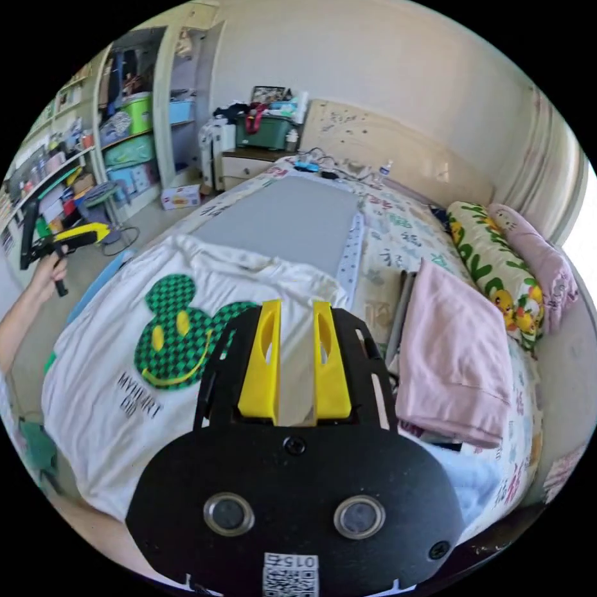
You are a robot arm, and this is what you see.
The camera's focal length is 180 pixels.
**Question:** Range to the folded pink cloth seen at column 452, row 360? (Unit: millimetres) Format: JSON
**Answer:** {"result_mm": 320}

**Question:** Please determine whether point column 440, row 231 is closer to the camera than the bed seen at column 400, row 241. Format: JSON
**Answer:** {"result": false}

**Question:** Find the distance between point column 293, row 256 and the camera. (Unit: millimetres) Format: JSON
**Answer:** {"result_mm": 595}

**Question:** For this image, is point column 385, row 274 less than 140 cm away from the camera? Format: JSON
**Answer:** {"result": true}

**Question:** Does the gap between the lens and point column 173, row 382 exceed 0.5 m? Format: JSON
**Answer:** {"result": false}

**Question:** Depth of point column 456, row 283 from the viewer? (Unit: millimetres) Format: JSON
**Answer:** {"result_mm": 475}

